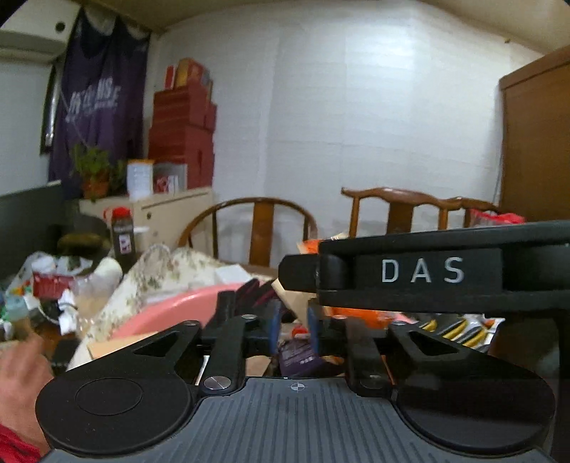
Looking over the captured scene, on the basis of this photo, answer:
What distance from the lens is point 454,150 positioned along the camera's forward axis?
1253mm

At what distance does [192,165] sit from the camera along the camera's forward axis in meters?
1.307

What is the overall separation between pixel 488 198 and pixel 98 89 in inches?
93.81

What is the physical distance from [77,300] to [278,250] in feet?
4.007

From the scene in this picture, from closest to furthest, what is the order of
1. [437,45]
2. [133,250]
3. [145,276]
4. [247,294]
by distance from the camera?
1. [247,294]
2. [145,276]
3. [133,250]
4. [437,45]

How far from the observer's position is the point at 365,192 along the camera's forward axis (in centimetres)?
106.1

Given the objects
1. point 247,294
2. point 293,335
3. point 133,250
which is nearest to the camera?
point 293,335

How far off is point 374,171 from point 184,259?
1.091m

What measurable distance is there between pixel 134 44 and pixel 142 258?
166.5cm

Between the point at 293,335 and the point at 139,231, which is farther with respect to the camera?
the point at 139,231

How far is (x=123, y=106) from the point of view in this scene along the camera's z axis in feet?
4.038

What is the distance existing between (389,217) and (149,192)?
3.453 feet

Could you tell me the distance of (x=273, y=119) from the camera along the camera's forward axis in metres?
1.422

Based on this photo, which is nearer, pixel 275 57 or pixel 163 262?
pixel 163 262

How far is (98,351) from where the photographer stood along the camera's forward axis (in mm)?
160

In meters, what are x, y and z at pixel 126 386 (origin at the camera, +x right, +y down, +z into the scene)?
(-0.043, 0.037, 0.050)

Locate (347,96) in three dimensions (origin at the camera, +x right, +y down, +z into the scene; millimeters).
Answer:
(284, -787, 1280)

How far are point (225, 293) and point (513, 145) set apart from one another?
1.686 metres

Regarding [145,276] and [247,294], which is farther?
[145,276]

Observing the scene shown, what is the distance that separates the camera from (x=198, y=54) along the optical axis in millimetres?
1361

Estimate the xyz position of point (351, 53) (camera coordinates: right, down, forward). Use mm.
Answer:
(313, -1056, 1204)

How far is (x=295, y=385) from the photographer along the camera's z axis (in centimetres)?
5.8

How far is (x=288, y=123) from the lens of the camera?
4.618 ft
